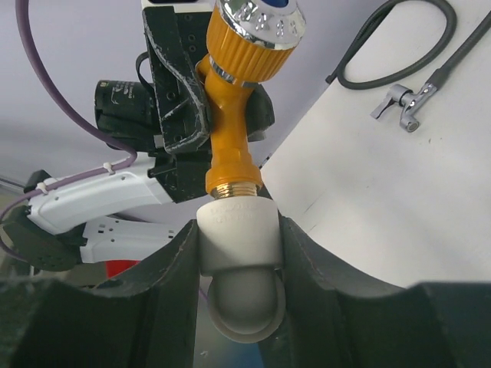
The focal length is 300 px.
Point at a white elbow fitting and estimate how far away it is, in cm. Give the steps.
Location: (241, 253)
Endpoints: (237, 197), (246, 343)
Size in pixels = √((246 - 237)² + (343 - 197)²) = 146 px
Actual size ≈ 5.7 cm
Depth = focal length × actual size / size in pixels = 300 × 5.7 / 146 = 11.7 cm
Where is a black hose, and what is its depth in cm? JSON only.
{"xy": [382, 11], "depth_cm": 61.2}
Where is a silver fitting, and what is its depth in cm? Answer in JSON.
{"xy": [277, 28], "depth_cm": 11.6}
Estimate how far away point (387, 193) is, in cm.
45.1
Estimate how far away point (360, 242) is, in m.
0.46
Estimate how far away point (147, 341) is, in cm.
6.0
